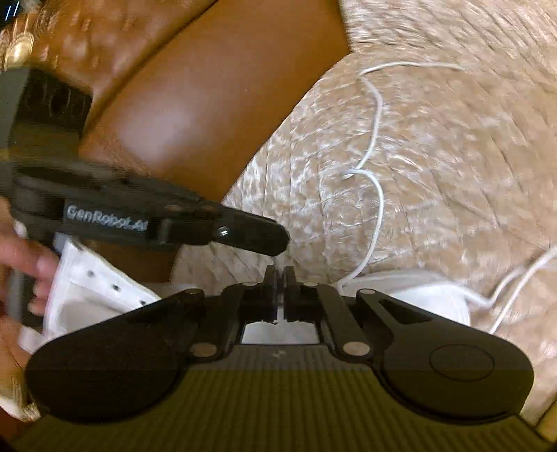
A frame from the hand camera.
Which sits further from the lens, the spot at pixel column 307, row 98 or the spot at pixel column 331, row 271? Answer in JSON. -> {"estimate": "spot at pixel column 307, row 98"}
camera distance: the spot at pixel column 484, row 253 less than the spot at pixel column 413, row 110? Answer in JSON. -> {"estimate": true}
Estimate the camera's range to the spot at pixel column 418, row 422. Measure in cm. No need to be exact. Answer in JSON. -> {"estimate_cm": 3}
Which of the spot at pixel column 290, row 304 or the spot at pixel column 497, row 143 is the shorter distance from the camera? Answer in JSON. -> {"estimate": "spot at pixel column 290, row 304"}
